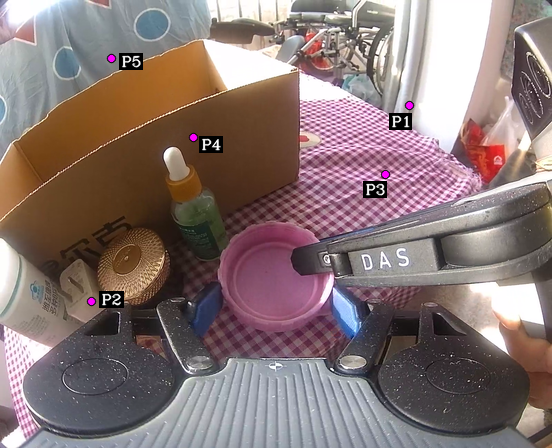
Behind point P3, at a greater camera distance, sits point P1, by 73.8 cm.
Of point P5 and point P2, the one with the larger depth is point P5.
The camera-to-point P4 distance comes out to 15.1 cm.
